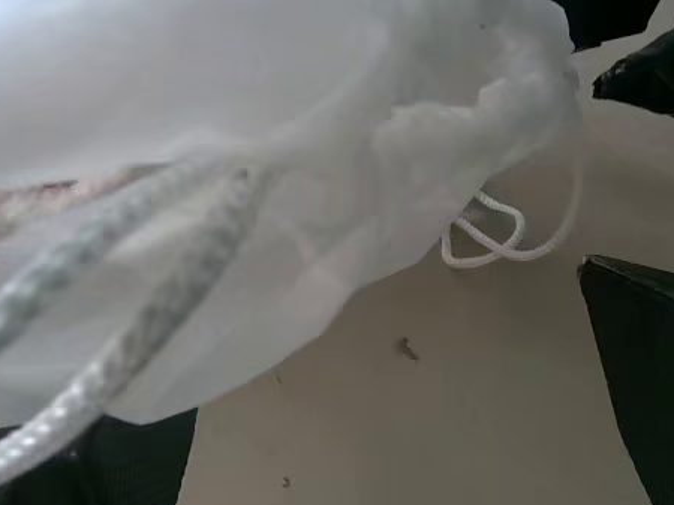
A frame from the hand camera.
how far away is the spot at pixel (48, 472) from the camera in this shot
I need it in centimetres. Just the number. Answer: 5.3
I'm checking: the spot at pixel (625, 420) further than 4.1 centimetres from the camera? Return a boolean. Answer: True
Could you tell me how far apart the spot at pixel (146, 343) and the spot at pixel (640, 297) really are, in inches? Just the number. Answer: 2.5
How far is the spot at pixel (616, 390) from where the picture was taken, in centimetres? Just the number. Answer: 8.6
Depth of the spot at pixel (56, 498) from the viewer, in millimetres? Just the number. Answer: 54
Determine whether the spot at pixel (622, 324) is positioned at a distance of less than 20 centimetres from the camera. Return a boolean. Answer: True
